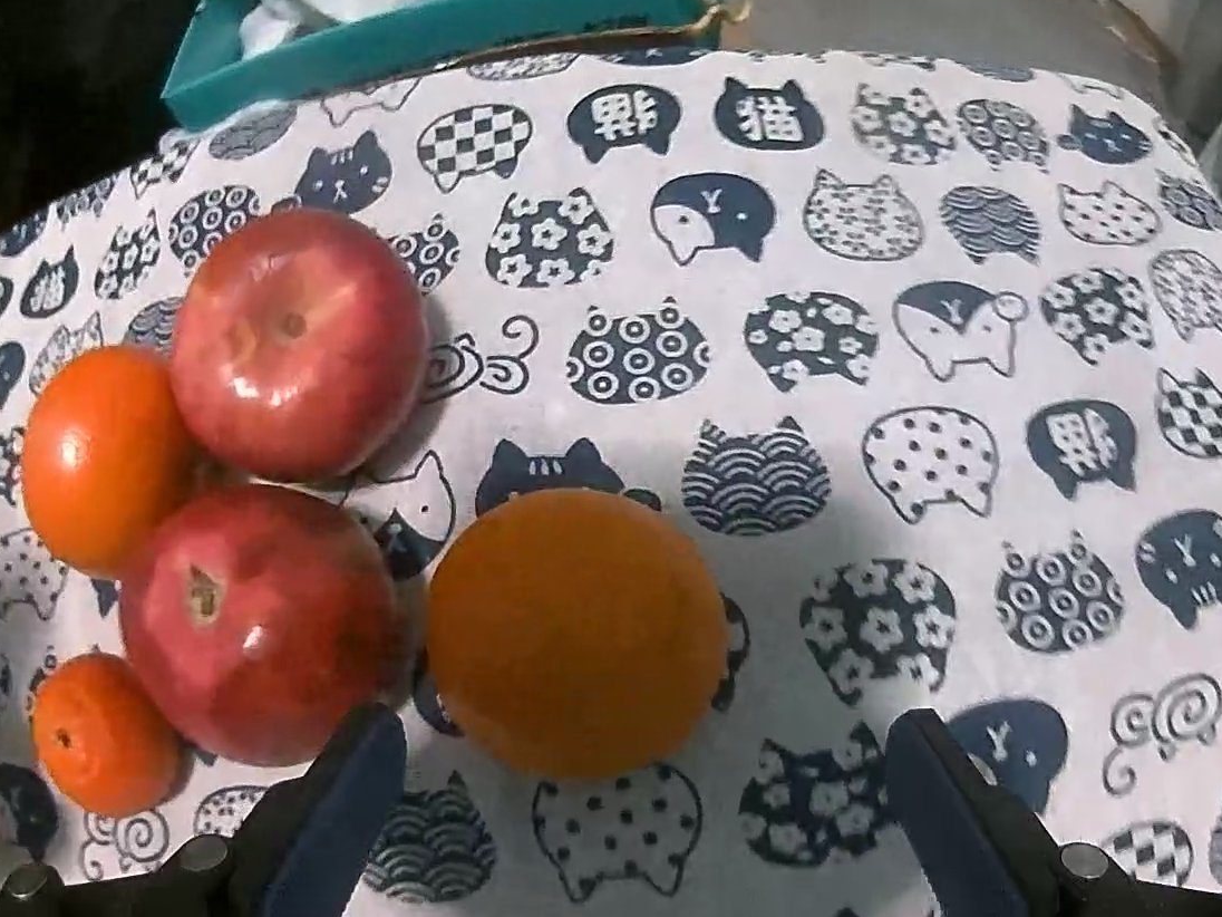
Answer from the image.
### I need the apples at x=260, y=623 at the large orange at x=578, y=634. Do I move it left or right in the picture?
Right

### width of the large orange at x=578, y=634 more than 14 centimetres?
No

